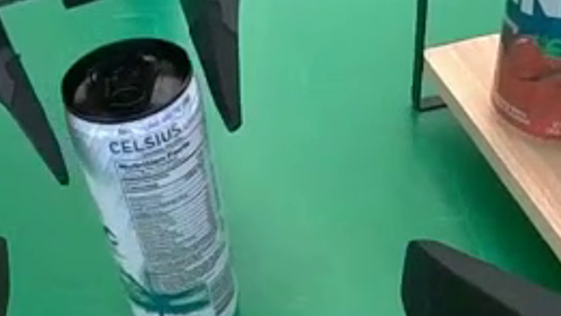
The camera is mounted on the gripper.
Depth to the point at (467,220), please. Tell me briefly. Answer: 417 millimetres, roughly.
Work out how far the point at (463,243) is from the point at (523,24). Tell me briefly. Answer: Looks like 122 millimetres.
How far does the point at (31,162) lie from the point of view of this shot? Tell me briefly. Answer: About 475 millimetres from the camera.
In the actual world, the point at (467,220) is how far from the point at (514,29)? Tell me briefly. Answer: roughly 111 millimetres
